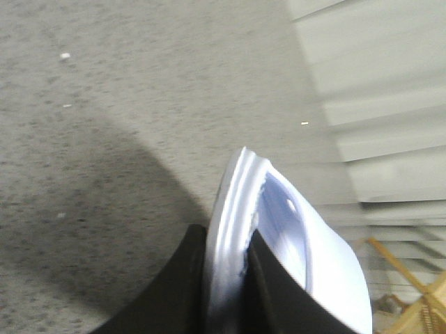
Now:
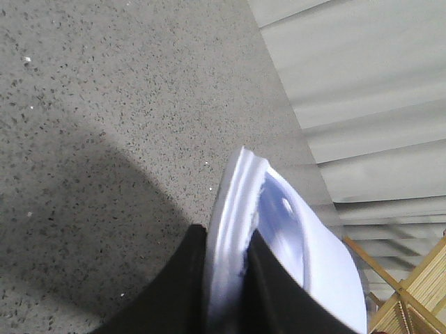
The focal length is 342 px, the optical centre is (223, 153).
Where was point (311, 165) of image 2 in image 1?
[338, 164]
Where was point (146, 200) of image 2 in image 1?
[175, 201]
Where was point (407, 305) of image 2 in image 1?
[432, 310]
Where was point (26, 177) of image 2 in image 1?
[59, 177]
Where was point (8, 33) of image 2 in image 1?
[48, 27]
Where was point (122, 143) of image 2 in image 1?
[154, 142]
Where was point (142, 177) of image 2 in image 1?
[171, 177]
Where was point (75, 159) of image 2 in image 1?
[107, 159]
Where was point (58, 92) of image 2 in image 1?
[93, 90]
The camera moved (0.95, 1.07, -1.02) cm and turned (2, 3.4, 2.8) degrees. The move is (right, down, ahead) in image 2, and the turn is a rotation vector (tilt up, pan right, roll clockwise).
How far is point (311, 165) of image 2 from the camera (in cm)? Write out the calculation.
In image 1: (338, 164)
Lens distortion: small
Corrected for the turn = (338, 164) rotated by (-2, -3.4, -2.8) degrees = (317, 171)
Disparity in x = 317 - 311 = 6 px, too small to triangulate
Estimated depth ≈ 77.6 cm
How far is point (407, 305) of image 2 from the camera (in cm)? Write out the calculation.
In image 1: (432, 310)
Lens distortion: small
Corrected for the turn = (432, 310) rotated by (-2, -3.4, -2.8) degrees = (416, 309)
Disparity in x = 416 - 407 = 9 px, too small to triangulate
Estimated depth ≈ 84.9 cm
